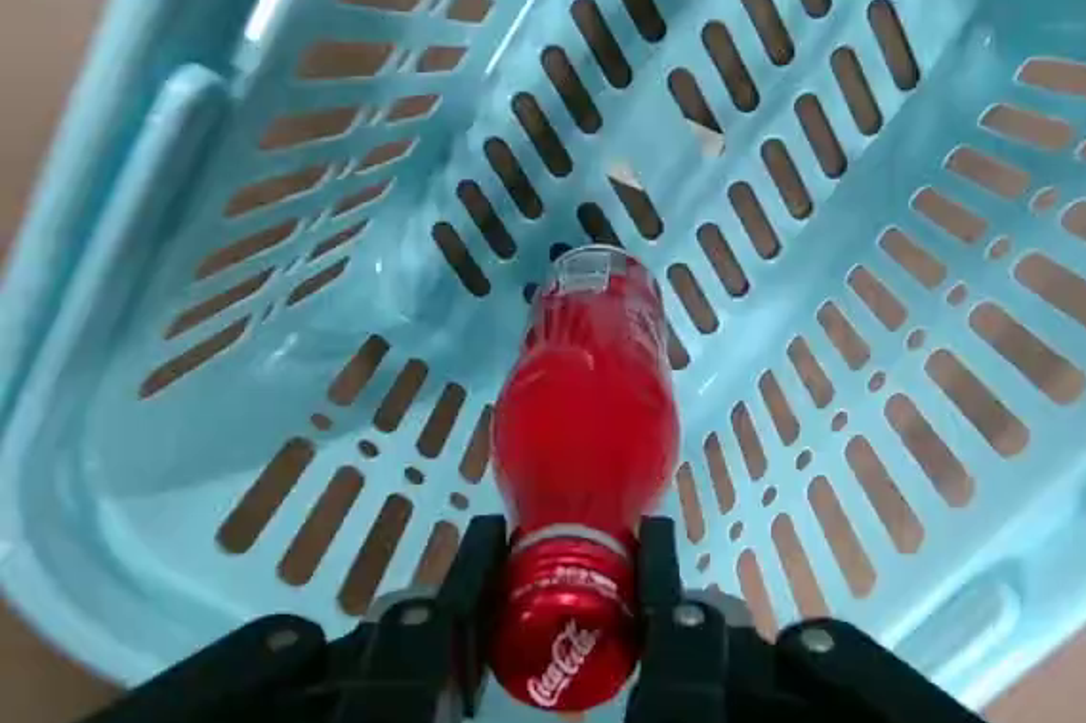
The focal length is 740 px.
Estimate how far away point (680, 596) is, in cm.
11.7
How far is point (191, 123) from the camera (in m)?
0.14
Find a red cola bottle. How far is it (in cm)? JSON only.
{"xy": [583, 405], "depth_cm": 16.5}
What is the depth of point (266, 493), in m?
0.23
